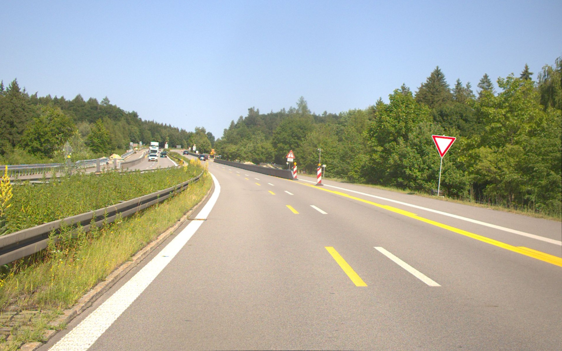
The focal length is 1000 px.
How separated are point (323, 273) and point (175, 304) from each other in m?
3.51

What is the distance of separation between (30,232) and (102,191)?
20.6 ft

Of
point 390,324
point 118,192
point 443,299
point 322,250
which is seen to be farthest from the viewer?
point 118,192

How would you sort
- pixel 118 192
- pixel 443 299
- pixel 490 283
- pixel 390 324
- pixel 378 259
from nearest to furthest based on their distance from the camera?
1. pixel 390 324
2. pixel 443 299
3. pixel 490 283
4. pixel 378 259
5. pixel 118 192

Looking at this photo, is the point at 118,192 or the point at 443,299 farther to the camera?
the point at 118,192

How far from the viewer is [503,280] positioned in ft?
42.1

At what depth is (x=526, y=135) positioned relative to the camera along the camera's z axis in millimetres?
47604

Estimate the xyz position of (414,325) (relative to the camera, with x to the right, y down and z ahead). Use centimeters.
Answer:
(125, 141, 926)

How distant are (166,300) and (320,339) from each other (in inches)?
111

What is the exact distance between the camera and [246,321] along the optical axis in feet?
31.4

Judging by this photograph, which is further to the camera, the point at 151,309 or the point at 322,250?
the point at 322,250

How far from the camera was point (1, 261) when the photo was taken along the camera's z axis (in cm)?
953

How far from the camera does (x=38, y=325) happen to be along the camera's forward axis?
855 cm

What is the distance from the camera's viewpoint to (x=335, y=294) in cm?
1154

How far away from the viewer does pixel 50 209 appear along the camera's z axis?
39.5 ft

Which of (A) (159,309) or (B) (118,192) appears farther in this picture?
(B) (118,192)

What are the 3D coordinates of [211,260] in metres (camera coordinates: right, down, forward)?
(-1.03, 1.34, 15.29)

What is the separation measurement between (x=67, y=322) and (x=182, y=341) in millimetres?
1277

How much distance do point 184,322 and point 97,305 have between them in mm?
1459

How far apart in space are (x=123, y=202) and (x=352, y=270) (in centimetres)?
527

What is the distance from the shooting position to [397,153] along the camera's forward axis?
235 feet

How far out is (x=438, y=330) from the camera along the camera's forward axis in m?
9.03

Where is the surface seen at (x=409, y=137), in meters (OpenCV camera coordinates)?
(8.94, -2.36, 68.54)
